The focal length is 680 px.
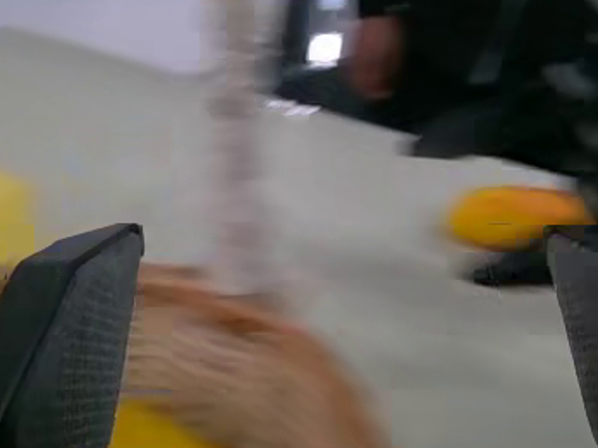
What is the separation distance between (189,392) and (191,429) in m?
0.01

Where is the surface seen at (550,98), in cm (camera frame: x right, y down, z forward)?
(10.6, -5.3, 28.6)

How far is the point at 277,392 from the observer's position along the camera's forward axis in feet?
0.79

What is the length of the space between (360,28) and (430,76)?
0.379 ft

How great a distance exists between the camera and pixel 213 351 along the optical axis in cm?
25.5

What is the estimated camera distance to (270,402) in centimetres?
24.2

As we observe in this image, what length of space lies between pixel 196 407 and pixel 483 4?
759mm

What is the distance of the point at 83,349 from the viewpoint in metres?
0.08

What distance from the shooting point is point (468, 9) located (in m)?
0.87

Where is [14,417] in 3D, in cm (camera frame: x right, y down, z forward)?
(-2.6, 1.7, 6.1)

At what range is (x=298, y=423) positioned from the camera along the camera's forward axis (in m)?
0.23

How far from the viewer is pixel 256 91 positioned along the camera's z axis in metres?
0.20

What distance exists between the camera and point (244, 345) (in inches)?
9.81

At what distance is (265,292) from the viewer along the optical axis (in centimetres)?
24.3

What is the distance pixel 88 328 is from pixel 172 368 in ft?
0.62

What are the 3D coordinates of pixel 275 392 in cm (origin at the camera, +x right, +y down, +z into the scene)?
(-0.8, 5.9, 24.1)
